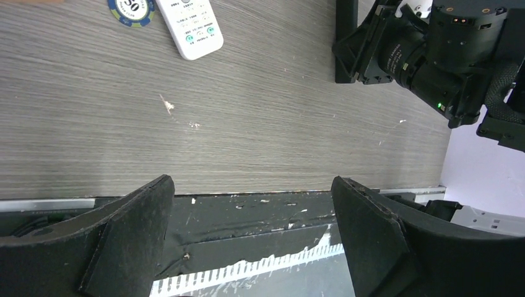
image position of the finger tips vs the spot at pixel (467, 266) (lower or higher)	Higher.
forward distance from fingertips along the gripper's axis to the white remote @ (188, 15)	18.5 centimetres.
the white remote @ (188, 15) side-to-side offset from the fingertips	Left 6.8 centimetres.
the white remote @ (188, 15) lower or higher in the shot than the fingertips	Higher.
